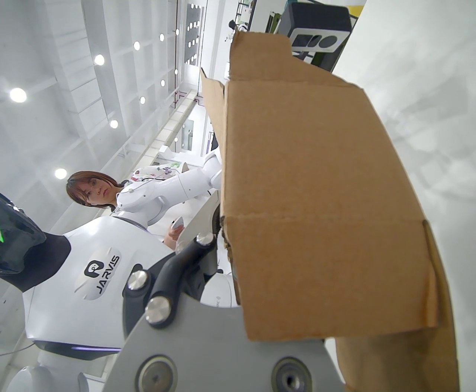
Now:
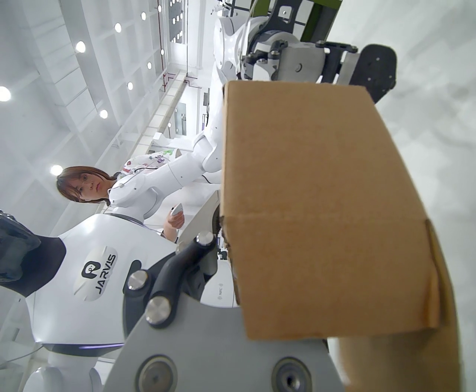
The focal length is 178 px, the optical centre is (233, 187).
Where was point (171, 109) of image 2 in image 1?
[180, 125]
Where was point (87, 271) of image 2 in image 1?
[90, 270]
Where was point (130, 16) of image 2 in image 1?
[149, 36]
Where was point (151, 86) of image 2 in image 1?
[162, 102]
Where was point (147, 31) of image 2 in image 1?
[164, 51]
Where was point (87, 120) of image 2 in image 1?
[98, 129]
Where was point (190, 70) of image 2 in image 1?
[200, 90]
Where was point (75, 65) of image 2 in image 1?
[92, 76]
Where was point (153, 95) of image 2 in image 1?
[163, 111]
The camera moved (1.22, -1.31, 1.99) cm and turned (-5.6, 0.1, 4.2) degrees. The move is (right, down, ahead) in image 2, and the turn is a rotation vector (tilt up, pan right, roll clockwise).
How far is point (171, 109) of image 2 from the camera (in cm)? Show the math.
Same point in image 1: (180, 125)
Lens distortion: small
Without the rotation = (180, 125) rotated by (5.6, -0.1, -4.2) degrees = (172, 109)
Parallax in x = 172 − 171 = 1 px, too small to triangulate
Depth by eye ≈ 614.1 cm
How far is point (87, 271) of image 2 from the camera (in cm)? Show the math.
Same point in image 1: (90, 270)
Lens distortion: too large to triangulate
Depth by eye ≈ 31.7 cm
